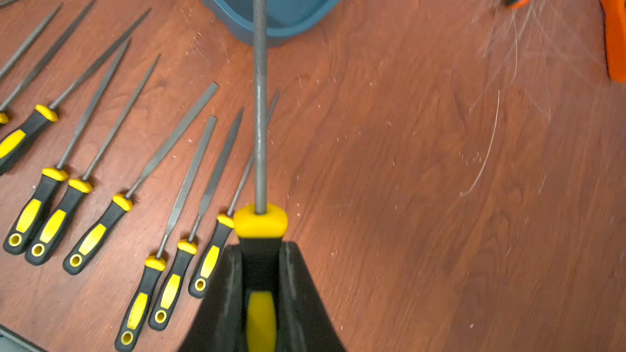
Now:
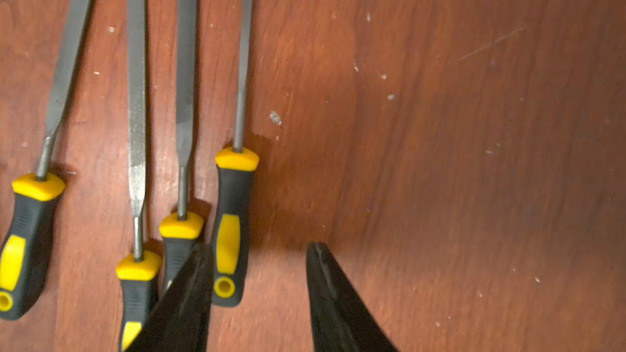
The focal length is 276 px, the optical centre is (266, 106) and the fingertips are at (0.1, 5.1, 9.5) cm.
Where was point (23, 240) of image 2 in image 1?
[105, 228]
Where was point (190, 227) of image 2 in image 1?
[194, 247]
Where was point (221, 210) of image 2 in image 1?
[212, 243]
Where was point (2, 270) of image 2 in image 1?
[85, 241]
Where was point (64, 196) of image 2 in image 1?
[128, 211]
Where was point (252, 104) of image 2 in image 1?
[240, 196]
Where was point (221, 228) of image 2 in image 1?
[210, 252]
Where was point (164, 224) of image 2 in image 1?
[180, 242]
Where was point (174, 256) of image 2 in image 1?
[180, 261]
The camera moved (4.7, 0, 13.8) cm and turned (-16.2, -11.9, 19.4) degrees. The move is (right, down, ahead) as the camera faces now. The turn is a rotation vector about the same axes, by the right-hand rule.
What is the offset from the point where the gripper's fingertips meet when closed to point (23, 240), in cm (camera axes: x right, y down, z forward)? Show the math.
Same point in image 1: (105, 228)
Lens distortion: small
Corrected for the turn = (105, 228) rotated by (16.2, 11.9, -19.4) degrees = (213, 168)
Shift in x = 213 - 23 = 190 px
Pixels from centre = 213 - 266 = -53 px
Depth = (focal length × move right - pixels from centre × move ahead) / shift = (276 × 4.7 - (-53) × 13.8) / 190 = (1297.2 - (-731.4)) / 190 = 2028.6 / 190 = 10.7 cm
Right of the camera ≈ -9.4 cm
Down from the camera ≈ 4.9 cm
From the fingertips = (right, down, depth) - fingertips = (-9.4, 4.9, 10.7) - (0.1, 5.1, 9.5) = (-9.5, -0.2, 1.2) cm
Between the fingers? no
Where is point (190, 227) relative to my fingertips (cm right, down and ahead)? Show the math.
Same point in image 1: (194, 247)
Lens distortion: small, but non-square pixels can throw off triangulation
Depth by eye ≈ 11.4 cm
Right of the camera ≈ -3.1 cm
Down from the camera ≈ 4.6 cm
From the fingertips = (right, down, depth) - fingertips = (-3.1, 4.6, 11.4) - (0.1, 5.1, 9.5) = (-3.2, -0.5, 1.9) cm
Between the fingers? no
